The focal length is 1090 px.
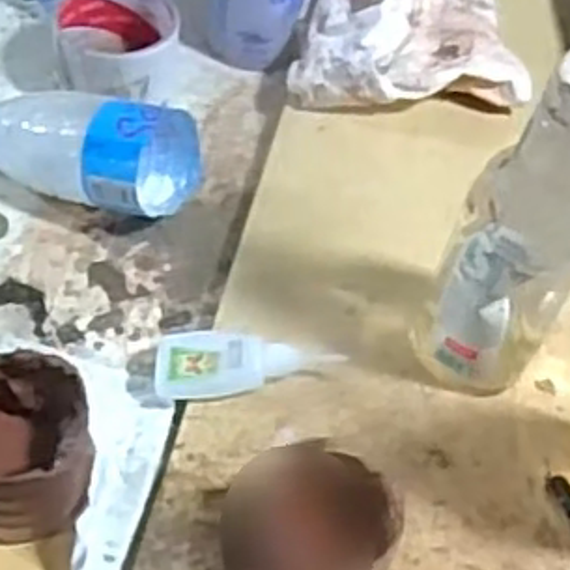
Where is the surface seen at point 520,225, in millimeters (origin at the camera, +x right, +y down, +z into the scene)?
(108, -28, 503)

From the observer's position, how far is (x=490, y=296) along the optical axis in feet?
1.72

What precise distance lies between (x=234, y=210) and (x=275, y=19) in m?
0.15

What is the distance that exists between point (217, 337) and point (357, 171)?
167mm

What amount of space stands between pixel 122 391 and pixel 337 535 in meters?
0.15

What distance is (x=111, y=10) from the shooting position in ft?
2.46

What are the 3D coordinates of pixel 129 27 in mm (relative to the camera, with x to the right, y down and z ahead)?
(-110, -183, 761)

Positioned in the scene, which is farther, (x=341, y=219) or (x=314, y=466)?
(x=341, y=219)

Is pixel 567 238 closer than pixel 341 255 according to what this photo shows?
Yes

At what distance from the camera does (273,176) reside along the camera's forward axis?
0.69 metres

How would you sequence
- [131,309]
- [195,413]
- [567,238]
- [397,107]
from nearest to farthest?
[567,238], [195,413], [131,309], [397,107]

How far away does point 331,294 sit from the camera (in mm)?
619

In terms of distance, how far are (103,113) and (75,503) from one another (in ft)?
0.74

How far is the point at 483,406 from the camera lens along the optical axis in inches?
23.24

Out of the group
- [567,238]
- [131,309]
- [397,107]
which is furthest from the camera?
[397,107]

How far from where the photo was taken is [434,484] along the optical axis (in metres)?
0.55

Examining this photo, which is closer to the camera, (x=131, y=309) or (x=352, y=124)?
(x=131, y=309)

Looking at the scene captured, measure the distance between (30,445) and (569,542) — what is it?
26.6 centimetres

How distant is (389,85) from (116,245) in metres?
0.20

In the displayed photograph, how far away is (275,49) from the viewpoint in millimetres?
745

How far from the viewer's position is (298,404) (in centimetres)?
57.0

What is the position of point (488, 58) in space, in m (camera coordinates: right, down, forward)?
(0.137, -0.152, 0.732)

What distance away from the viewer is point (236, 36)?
74.1 cm
